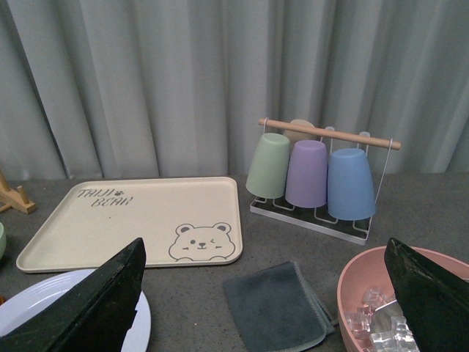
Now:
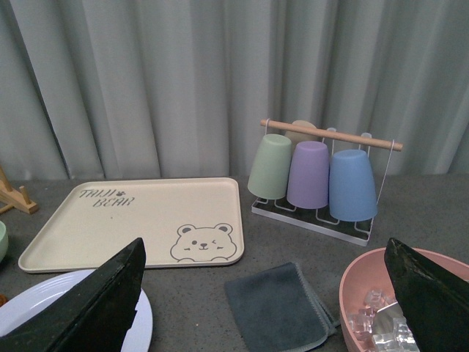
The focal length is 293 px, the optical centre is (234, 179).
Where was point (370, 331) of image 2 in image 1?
[368, 330]
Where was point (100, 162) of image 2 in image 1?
[98, 162]
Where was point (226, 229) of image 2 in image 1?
[224, 229]
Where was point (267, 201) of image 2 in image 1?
[265, 200]
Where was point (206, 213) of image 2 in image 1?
[204, 212]
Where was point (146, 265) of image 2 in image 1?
[146, 265]
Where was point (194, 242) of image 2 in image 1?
[193, 241]
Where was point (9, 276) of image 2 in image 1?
[7, 276]
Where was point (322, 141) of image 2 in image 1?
[320, 140]
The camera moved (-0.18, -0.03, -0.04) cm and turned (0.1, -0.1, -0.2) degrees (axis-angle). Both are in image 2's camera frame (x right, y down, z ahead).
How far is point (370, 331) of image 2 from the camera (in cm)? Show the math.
Same point in image 1: (368, 330)
Lens distortion: small
Without the rotation = (368, 330) rotated by (-0.1, 0.1, 0.2) degrees = (368, 331)
Shift in x = 368 - 370 = -2 px, too small to triangulate
Estimated depth ≈ 33.7 cm
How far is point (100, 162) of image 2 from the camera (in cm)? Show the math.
Same point in image 1: (98, 162)
Lens distortion: small
Without the rotation = (98, 162) rotated by (-0.1, 0.1, 0.2) degrees = (99, 162)
Shift in x = 99 - 100 = -1 px, too small to triangulate
Estimated depth ≈ 73.5 cm
